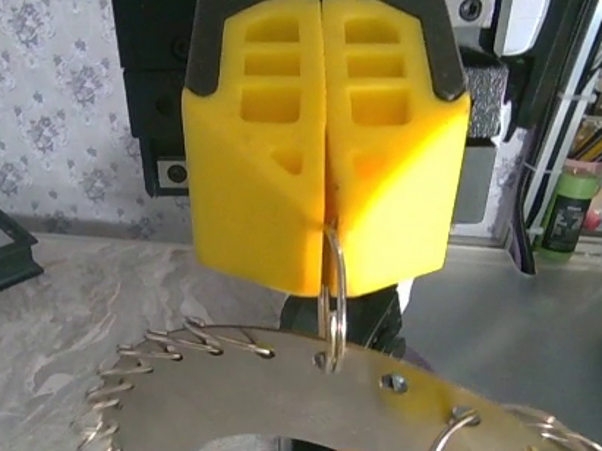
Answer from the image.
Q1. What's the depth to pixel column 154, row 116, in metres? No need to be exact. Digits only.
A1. 0.16

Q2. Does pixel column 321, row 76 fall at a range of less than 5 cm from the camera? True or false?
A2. false

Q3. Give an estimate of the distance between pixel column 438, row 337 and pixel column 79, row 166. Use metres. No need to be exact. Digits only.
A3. 0.48

